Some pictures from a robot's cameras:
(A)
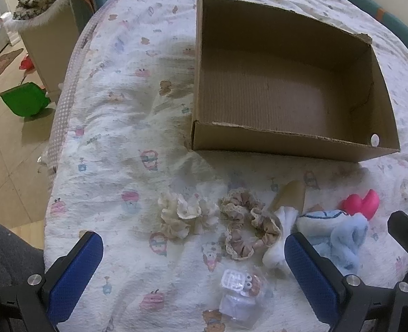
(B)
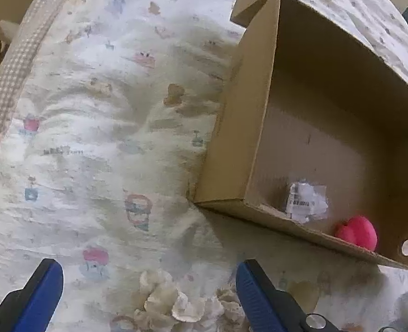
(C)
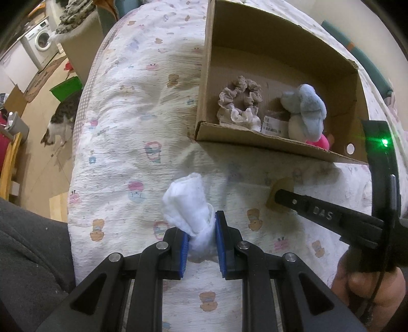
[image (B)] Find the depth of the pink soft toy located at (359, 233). The depth of the pink soft toy located at (359, 233) is 0.279 meters.
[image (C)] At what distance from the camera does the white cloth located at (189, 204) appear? The depth of the white cloth located at (189, 204) is 0.088 meters.
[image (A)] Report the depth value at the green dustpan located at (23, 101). Relative to the camera, the green dustpan located at (23, 101) sits at a depth of 0.769 meters.
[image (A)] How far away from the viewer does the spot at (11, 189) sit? The distance from the camera to the spot at (11, 189) is 0.694 meters.
